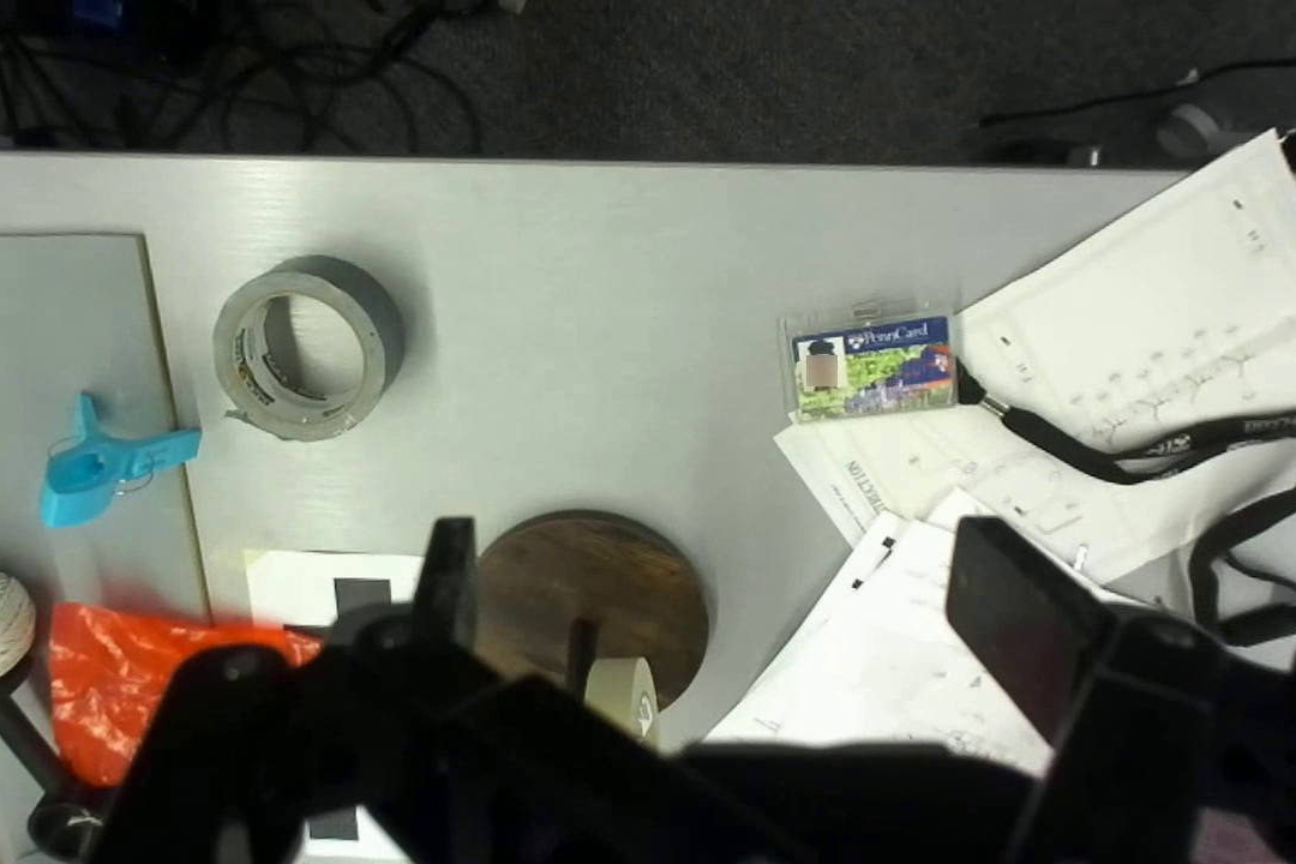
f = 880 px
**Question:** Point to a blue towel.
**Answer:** Not in this picture

**Question:** Looking at the card at pixel (873, 369), how wide is it? Use m. No need to be exact. Leave out the unit.
**Answer:** 0.05

**Question:** Give the pixel coordinates of the grey tape roll.
**Answer:** (379, 324)

**Question:** Find the blue clamp. Give the pixel, then the depth in m.
**Answer:** (91, 473), 0.53 m

**Question:** Locate the red bag and estimate the distance from the camera (m).
**Answer:** (115, 684), 0.64 m

